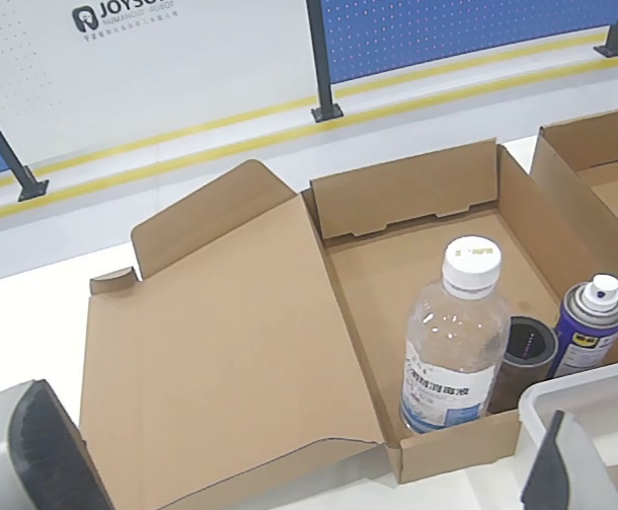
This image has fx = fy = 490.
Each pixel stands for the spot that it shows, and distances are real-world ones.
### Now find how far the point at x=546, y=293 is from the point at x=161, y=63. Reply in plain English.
The 3D distance between the point at x=161, y=63 and the point at x=546, y=293 comes to 2243 millimeters.

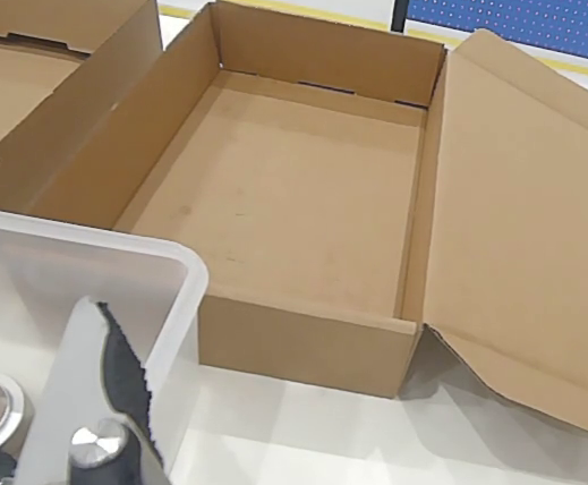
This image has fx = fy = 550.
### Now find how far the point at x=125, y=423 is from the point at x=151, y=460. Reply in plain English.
The 3D distance between the point at x=151, y=460 and the point at x=125, y=423 comes to 7 millimeters.

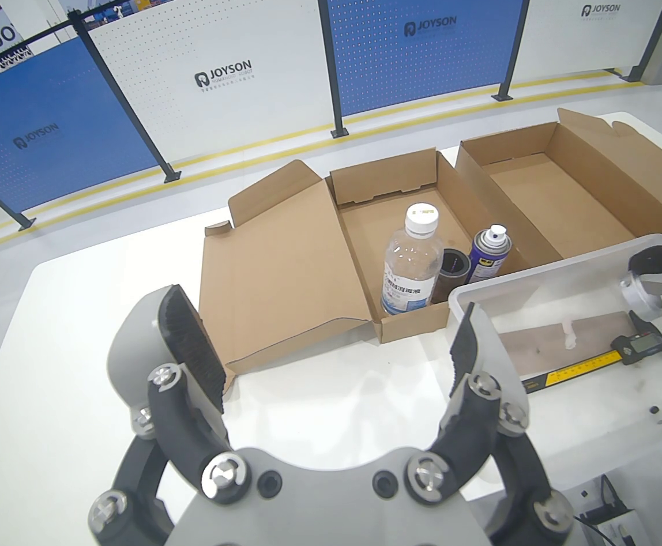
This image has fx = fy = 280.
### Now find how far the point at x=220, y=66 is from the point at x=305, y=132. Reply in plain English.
The 3D distance between the point at x=305, y=132 and the point at x=220, y=66 comes to 775 millimeters.

